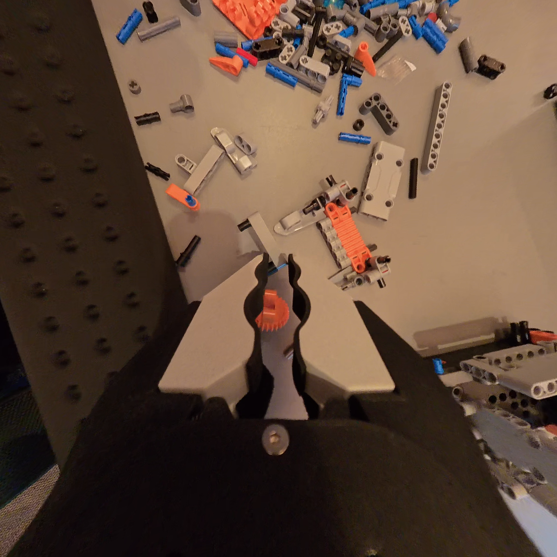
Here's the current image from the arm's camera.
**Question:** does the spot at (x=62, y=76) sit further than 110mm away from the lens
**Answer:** yep

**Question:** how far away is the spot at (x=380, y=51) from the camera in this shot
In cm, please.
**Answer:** 17.8cm

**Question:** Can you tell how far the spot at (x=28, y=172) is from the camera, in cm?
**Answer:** 13.8cm

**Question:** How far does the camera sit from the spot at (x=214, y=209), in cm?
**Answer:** 17.0cm

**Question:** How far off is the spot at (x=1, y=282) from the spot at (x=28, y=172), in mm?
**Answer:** 66mm

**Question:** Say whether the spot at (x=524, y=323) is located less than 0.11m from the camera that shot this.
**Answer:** nope

